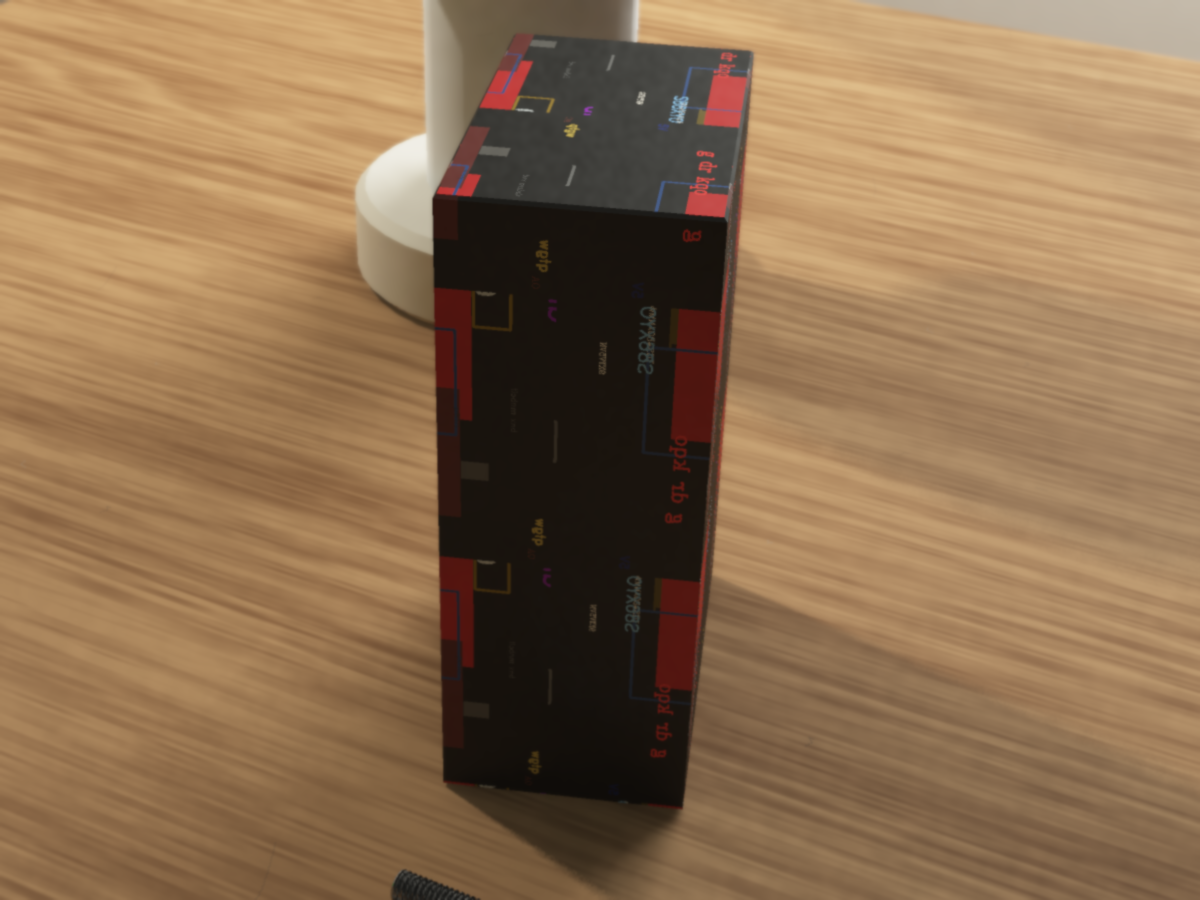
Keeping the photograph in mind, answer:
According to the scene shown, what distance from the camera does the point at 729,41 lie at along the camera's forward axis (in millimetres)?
935

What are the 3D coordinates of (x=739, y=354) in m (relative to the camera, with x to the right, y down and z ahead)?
(0.051, -0.035, 0.650)

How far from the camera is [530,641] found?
0.426 m

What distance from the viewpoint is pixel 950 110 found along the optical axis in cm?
86.2

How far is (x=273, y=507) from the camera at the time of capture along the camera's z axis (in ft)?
1.828

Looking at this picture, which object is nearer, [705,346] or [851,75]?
[705,346]

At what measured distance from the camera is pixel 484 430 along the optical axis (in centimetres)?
39.7

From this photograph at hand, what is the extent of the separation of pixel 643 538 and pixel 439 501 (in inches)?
1.86

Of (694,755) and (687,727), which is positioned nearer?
(687,727)

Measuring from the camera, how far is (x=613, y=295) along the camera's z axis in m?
0.375

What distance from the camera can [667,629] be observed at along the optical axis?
0.419 meters

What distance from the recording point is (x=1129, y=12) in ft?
7.679

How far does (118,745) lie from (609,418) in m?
0.167

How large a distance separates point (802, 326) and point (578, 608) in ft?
0.905

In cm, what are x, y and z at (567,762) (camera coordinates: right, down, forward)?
(-0.8, 7.8, 44.5)

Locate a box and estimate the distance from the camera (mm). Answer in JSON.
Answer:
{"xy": [584, 410], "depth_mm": 391}

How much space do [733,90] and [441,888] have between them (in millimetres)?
198

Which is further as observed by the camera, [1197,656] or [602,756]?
[1197,656]
